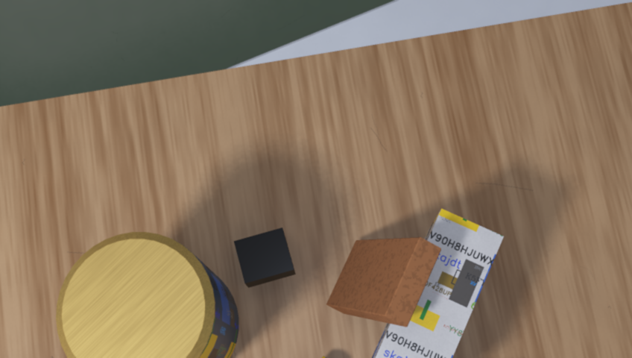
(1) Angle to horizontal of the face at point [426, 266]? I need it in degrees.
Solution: 20
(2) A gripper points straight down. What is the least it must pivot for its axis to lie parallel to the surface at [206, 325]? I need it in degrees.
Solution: 46
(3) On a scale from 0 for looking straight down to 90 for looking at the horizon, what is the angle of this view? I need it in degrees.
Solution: 14
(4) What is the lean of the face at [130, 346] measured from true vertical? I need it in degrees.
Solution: 90
